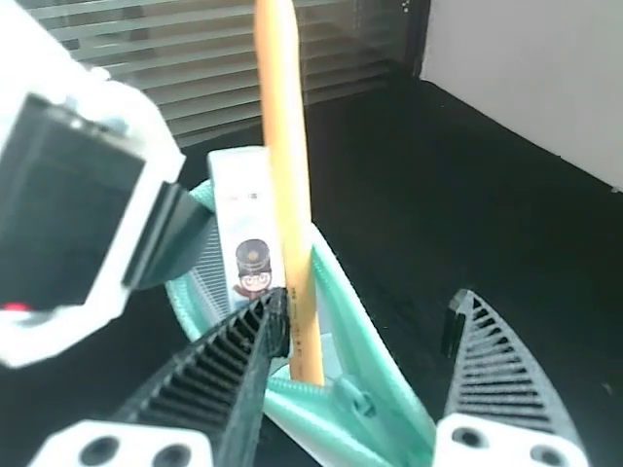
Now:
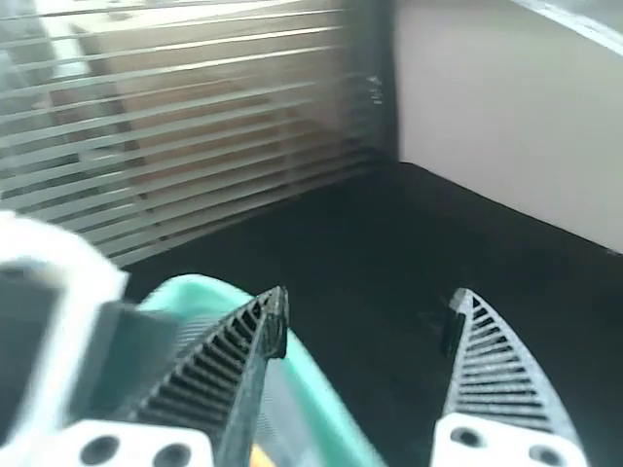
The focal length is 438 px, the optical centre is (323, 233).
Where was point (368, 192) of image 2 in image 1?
[382, 110]
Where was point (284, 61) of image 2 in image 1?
out of view
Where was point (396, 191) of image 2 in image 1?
[412, 112]
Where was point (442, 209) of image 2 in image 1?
[457, 136]
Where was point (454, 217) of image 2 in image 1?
[468, 145]
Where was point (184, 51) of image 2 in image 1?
out of view
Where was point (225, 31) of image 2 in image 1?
out of view
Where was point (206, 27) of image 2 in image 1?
out of view
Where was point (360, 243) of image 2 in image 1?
[370, 164]
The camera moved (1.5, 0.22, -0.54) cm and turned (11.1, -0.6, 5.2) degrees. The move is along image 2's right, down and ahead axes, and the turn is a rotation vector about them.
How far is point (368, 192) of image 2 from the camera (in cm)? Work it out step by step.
In image 1: (382, 110)
Lens distortion: small
Without the rotation = (382, 110) rotated by (-11.1, 0.6, -5.2) degrees = (377, 193)
Disparity in x = 377 - 368 = 9 px, too small to triangulate
Depth by eye: about 73.1 cm
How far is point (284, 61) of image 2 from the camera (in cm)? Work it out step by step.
In image 1: out of view, so can't triangulate
Depth by eye: about 64.0 cm
